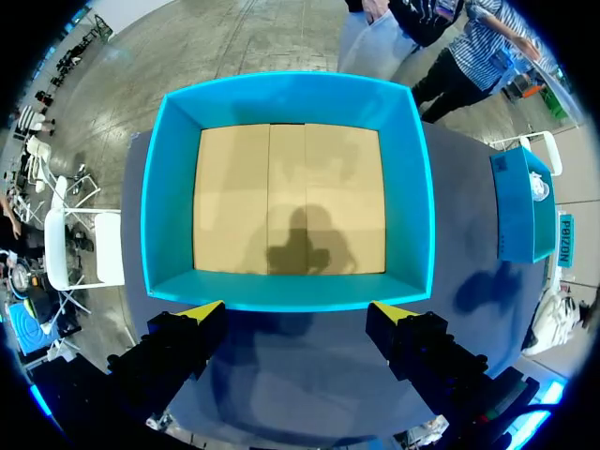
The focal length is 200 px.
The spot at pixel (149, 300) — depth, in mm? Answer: 339 mm
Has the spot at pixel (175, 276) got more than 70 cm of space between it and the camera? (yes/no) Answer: no
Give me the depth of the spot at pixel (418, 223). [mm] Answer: 230 mm
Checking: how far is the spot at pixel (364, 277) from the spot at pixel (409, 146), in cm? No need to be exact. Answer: 22 cm
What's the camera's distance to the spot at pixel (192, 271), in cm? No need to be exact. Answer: 32 cm
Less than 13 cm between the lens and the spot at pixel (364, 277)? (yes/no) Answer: no
